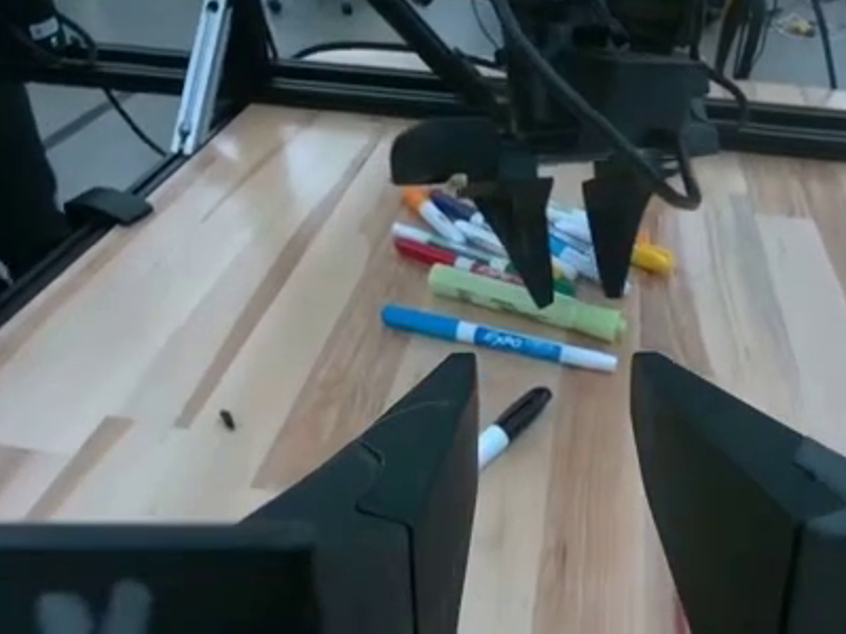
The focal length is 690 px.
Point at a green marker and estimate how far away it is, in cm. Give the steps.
Location: (455, 284)
Endpoints: (431, 276), (623, 328)
Apparent size = sqrt((623 - 431)**2 + (328 - 276)**2) = 199 px
Physical size ~ 12.0 cm
Distance from the camera = focal length * physical size / apparent size = 690 * 12.0 / 199 = 41.6 cm
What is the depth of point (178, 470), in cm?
31.6
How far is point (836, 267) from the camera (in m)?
0.465
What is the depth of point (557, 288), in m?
0.426
